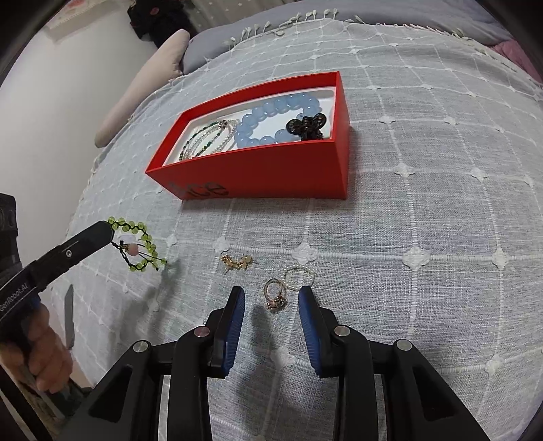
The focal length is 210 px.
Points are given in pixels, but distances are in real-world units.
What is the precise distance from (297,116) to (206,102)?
11.3cm

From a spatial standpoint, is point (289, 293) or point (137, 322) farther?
point (137, 322)

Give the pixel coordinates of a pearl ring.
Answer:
(299, 276)

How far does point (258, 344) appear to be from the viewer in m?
0.126

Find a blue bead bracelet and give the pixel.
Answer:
[272,119]

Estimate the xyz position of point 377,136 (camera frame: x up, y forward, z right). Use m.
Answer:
(0.090, 0.151, 0.092)

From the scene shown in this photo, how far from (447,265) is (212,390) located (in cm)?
18.3

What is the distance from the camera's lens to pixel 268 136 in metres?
0.138

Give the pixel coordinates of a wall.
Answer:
(51, 119)

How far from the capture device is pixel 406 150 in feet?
0.440

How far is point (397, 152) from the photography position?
0.137 metres

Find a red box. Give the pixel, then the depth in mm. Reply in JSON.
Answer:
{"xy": [272, 173], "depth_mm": 136}

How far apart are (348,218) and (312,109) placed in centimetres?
8.6

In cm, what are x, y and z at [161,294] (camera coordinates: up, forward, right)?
(-5.4, 18.0, -11.0)

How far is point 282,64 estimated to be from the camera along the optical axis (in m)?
0.282

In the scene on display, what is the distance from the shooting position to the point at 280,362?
115 millimetres

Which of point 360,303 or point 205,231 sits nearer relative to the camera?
point 360,303

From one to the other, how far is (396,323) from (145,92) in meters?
0.979

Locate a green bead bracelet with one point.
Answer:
(143, 248)

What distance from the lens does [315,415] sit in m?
0.091

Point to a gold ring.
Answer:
[275, 295]

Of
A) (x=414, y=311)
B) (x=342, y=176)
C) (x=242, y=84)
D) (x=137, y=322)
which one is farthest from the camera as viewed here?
(x=242, y=84)

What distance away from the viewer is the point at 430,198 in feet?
0.371
